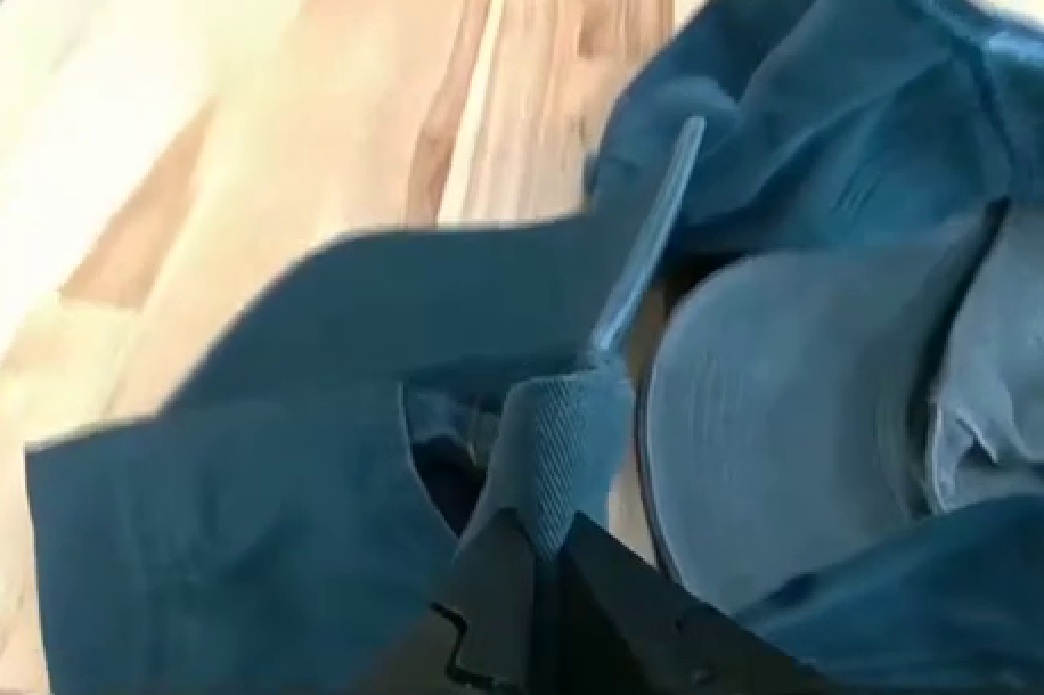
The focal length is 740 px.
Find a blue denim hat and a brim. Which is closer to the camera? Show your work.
Blue denim hat: pixel (901, 112), depth ≈ 18.6 cm
Brim: pixel (778, 440), depth ≈ 22.8 cm
Comparison: 18.6 < 22.8
Answer: blue denim hat
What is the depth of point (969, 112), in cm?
18.5
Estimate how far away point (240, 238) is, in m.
0.28
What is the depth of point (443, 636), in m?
0.07
